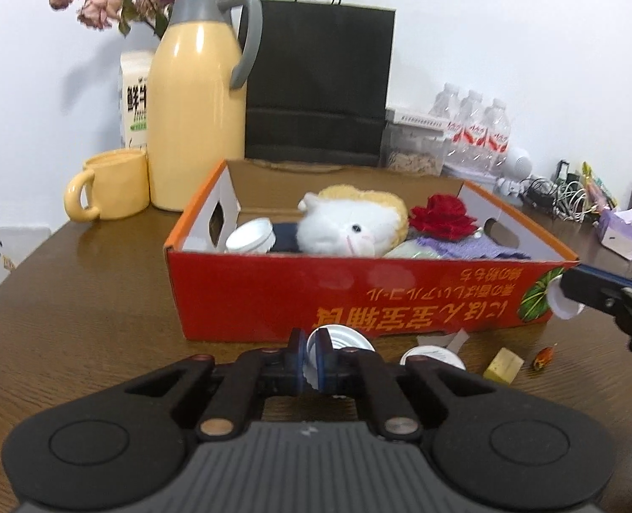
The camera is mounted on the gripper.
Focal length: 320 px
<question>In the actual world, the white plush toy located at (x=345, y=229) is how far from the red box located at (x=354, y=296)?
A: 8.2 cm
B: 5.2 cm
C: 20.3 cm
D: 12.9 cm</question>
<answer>B</answer>
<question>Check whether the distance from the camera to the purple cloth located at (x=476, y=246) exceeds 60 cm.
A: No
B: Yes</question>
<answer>A</answer>
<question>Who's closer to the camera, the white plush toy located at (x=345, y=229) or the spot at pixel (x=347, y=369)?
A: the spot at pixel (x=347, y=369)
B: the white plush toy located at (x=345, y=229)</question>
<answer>A</answer>
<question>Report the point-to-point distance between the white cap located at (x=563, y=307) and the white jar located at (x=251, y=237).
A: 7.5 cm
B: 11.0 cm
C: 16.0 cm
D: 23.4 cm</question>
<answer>D</answer>
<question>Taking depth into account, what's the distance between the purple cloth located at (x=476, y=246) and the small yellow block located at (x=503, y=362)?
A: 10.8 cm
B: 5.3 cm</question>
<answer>A</answer>
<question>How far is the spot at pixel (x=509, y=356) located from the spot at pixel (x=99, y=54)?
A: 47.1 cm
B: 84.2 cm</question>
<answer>B</answer>
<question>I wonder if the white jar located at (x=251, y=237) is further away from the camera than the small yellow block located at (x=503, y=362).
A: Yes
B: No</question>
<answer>A</answer>
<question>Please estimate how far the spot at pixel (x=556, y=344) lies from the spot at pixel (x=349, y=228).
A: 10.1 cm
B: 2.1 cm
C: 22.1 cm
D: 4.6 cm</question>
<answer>C</answer>
